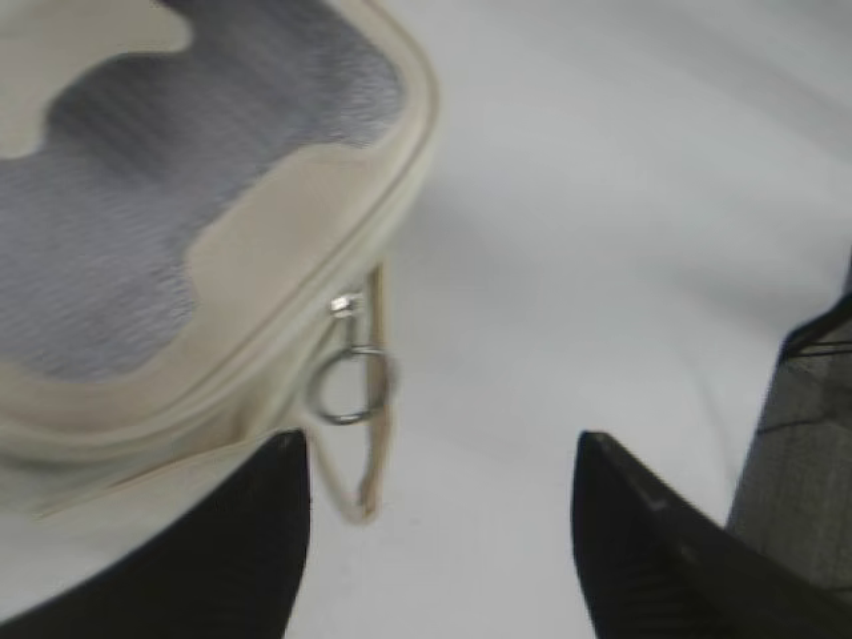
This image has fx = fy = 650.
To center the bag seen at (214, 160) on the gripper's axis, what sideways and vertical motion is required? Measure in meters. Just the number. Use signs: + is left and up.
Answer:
(0.059, 0.047)
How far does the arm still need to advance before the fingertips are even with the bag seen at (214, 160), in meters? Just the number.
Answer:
0.076
